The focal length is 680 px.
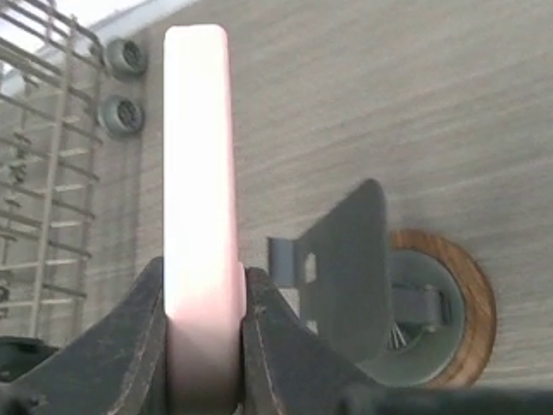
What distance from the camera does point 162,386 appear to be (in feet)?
0.326

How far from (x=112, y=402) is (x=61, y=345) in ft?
1.534

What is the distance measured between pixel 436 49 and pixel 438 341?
16.4 cm

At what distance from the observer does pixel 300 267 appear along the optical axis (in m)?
0.313

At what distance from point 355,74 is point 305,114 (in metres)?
0.040

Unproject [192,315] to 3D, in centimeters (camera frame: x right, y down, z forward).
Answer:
(-1.4, 1.7, 10.7)

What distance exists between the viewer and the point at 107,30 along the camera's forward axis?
0.593 meters

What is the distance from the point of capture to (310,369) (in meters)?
0.086

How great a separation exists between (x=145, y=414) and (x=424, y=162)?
31.3 cm

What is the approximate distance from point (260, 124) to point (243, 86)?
0.036 m

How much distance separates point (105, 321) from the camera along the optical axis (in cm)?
10.3

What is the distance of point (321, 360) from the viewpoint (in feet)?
0.294

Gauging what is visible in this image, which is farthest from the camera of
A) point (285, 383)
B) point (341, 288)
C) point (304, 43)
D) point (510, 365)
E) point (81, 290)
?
point (81, 290)

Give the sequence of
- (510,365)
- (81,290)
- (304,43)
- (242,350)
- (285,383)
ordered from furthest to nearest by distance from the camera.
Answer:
(81,290), (304,43), (510,365), (242,350), (285,383)

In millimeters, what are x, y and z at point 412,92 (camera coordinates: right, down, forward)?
(76, -65, 388)

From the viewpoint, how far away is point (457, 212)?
354mm

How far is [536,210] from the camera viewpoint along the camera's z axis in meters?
0.331

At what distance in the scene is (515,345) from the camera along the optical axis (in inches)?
12.63

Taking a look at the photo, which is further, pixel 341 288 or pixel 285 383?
pixel 341 288

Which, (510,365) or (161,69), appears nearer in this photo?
(510,365)

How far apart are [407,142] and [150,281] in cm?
27.9

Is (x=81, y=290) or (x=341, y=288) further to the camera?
(x=81, y=290)

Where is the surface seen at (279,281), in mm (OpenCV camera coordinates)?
(1, 35, 318)
